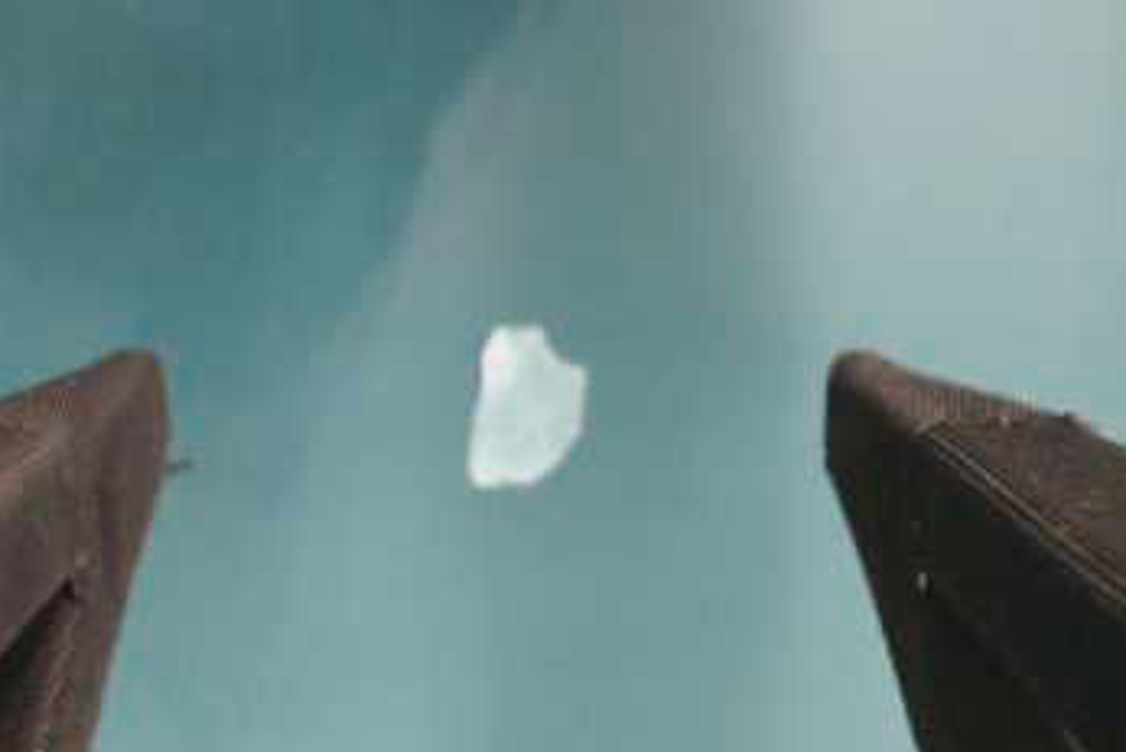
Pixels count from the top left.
Measured across, the small pale scrap located at (528, 408) comes to 0.5 inches.
End to end, the small pale scrap located at (528, 408) spans about 0.7 inches.
